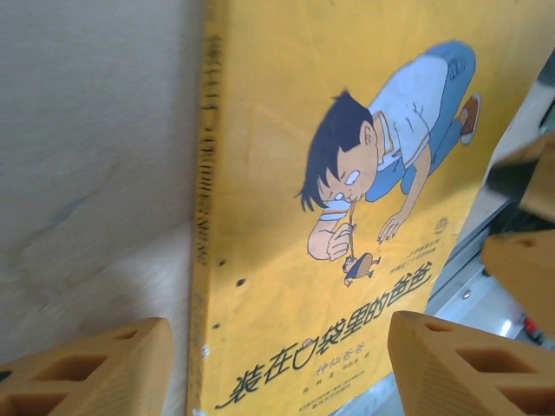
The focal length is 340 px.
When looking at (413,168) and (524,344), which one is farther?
(413,168)

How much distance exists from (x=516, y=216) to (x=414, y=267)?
0.194 meters

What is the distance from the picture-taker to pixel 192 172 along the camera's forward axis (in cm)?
8.8

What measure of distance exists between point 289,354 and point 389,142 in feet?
0.296

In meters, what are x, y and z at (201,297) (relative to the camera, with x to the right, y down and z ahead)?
(-0.021, 0.027, 0.099)

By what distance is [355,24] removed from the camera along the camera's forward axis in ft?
0.286

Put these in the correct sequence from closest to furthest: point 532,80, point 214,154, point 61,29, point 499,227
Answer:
1. point 61,29
2. point 214,154
3. point 532,80
4. point 499,227

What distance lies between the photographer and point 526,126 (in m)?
0.236

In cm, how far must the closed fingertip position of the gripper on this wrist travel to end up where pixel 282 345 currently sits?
4.0

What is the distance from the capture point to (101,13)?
6.3cm

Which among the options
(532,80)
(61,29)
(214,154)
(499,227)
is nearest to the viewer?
(61,29)

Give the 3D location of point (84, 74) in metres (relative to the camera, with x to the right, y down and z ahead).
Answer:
(-0.037, -0.026, 0.065)

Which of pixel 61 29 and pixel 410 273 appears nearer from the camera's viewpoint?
pixel 61 29

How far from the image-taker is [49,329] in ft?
0.267

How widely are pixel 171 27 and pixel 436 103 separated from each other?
0.097m

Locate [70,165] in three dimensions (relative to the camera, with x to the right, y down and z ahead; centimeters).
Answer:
(-4.3, -0.8, 7.0)

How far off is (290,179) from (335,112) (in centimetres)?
2.3

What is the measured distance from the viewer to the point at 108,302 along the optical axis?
0.290 feet

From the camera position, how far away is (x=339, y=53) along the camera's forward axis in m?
0.088

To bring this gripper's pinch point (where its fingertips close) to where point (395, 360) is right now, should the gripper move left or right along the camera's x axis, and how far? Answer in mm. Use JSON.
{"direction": "right", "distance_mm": 32}

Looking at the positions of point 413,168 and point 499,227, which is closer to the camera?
point 413,168

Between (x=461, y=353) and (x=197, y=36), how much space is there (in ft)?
0.294

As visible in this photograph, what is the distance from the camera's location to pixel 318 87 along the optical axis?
3.48 inches

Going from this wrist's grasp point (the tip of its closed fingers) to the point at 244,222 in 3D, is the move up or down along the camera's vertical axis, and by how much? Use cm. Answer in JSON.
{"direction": "up", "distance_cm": 3.0}

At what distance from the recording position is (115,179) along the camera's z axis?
0.253 ft

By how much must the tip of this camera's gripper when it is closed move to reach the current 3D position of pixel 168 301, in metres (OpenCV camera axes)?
(-0.032, -0.006, 0.007)

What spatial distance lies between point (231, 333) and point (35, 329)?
0.174 ft
